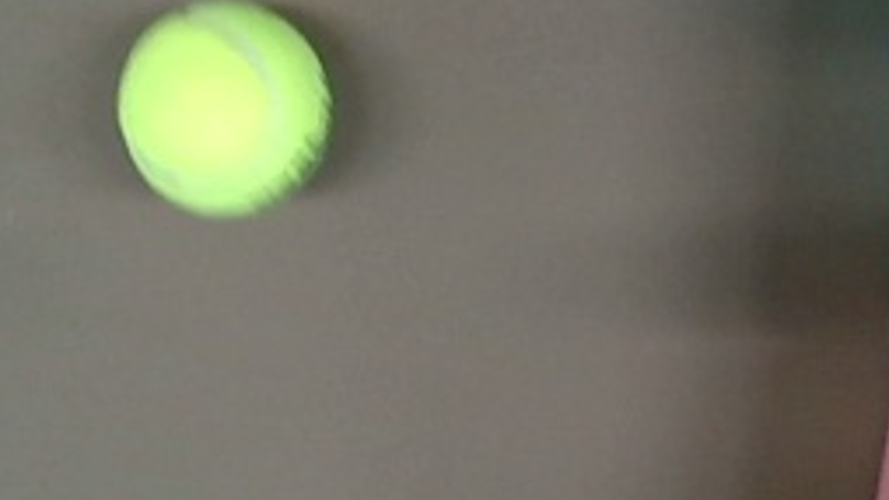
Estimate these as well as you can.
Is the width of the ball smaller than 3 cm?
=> nope
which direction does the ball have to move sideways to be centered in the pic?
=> right
